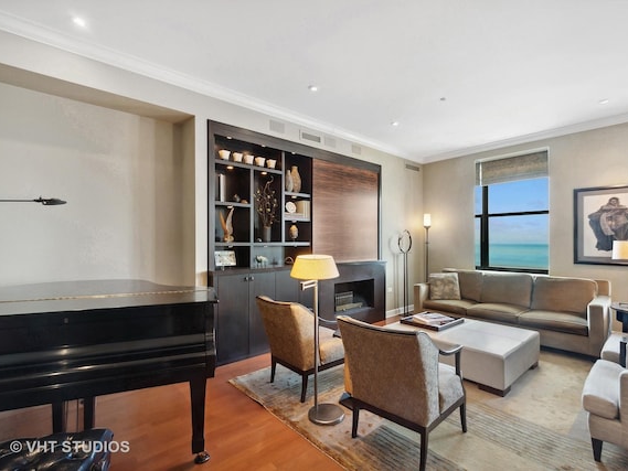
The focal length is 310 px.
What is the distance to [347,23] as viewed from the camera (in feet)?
7.99

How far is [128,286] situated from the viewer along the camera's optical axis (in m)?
2.65

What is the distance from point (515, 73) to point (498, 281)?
9.79 ft

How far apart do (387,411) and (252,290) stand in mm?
2236

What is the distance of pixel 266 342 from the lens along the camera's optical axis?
13.0ft

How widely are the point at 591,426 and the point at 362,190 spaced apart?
398 centimetres

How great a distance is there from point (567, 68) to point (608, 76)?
1.77ft

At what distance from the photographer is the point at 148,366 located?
1823mm

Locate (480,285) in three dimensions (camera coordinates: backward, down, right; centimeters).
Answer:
(-489, 79, 268)

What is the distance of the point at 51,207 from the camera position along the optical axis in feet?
9.94

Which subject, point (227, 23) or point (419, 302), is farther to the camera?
point (419, 302)

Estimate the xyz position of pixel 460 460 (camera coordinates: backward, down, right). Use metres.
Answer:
(-1.95, 1.43, 0.94)

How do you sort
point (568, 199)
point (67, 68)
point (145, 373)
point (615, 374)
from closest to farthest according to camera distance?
point (145, 373) < point (615, 374) < point (67, 68) < point (568, 199)

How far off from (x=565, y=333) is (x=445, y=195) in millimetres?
3134

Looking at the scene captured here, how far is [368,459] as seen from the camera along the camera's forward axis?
198 centimetres

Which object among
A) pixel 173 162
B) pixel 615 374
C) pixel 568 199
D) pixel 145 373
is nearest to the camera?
pixel 145 373

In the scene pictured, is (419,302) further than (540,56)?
Yes

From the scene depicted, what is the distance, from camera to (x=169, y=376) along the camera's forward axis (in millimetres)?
1858

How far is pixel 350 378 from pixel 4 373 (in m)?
1.93

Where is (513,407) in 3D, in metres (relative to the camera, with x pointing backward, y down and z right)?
(-2.56, 1.44, 1.68)

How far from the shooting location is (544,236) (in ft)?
15.9

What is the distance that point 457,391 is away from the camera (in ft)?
6.90

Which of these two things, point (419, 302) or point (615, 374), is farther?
point (419, 302)
